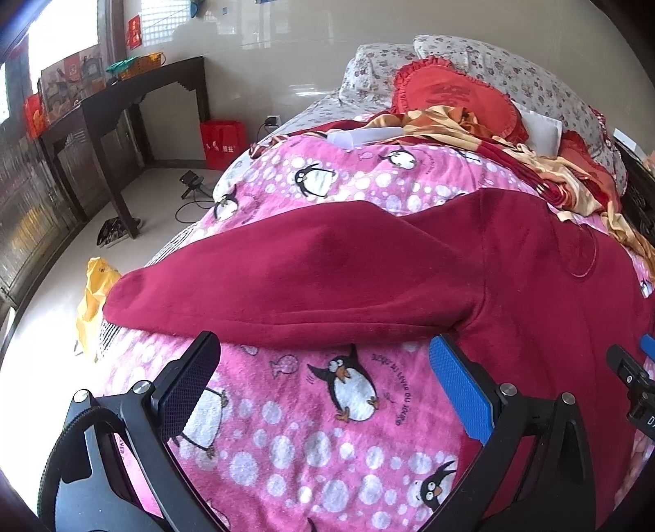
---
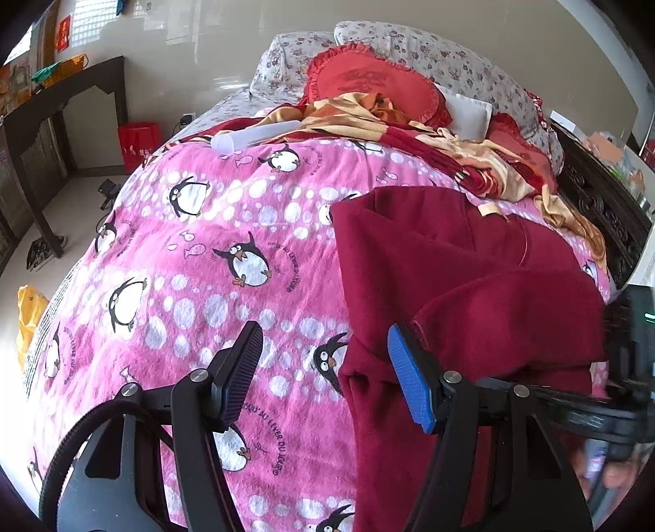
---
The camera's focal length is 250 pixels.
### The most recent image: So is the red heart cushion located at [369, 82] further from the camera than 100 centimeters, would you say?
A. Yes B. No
B

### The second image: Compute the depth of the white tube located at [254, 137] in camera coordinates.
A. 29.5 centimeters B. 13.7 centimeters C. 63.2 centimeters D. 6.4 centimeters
A

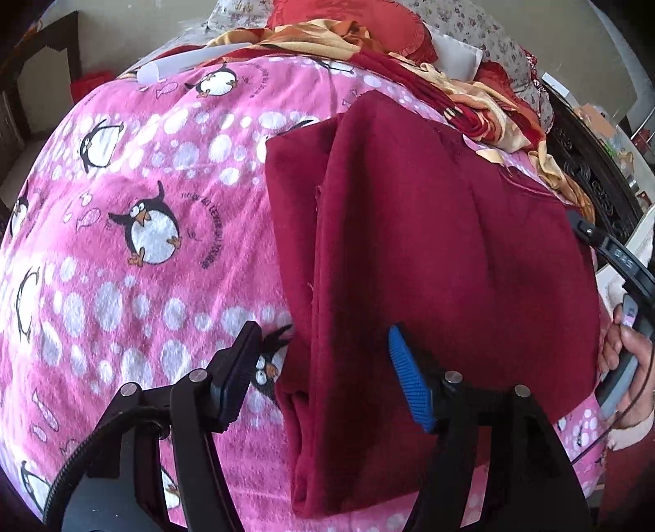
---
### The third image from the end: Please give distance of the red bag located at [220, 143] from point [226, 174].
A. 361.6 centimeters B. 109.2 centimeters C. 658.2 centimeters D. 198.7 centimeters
B

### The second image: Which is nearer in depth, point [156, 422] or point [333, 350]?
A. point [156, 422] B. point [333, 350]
A

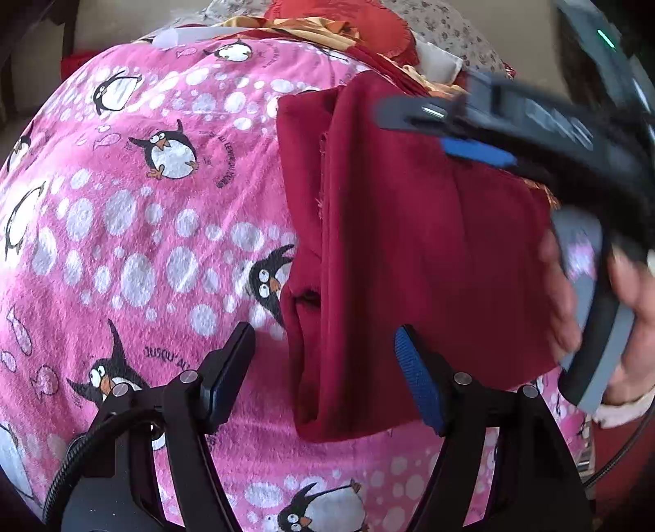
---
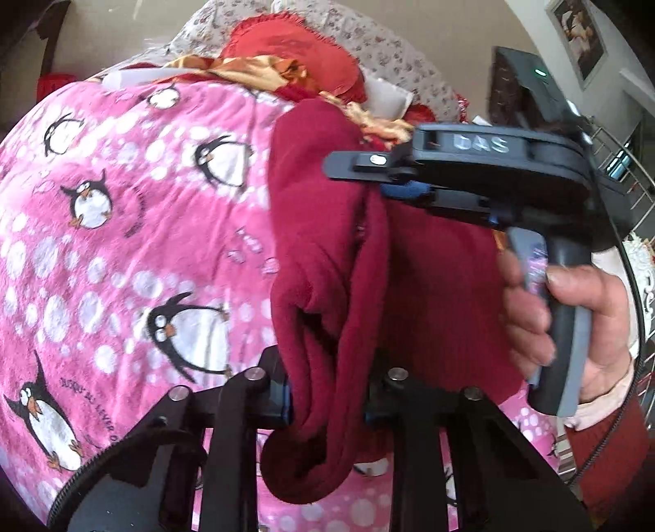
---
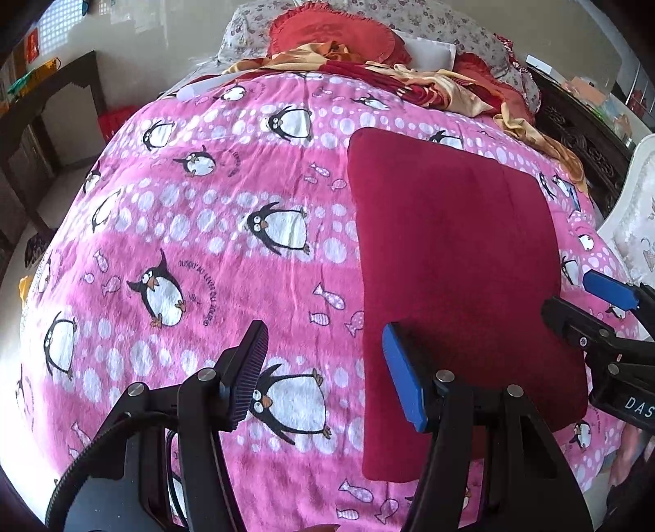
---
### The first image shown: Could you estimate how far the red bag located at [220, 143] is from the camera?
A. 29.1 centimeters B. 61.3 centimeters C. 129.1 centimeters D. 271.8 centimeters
C

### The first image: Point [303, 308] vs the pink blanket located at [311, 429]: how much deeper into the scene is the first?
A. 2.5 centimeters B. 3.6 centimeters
B

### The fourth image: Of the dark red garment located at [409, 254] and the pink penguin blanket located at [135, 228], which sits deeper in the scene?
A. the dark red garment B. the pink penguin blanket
A

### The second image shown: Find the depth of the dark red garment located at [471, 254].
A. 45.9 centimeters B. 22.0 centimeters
B

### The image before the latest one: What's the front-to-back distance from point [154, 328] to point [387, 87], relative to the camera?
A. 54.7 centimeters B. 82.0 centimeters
A

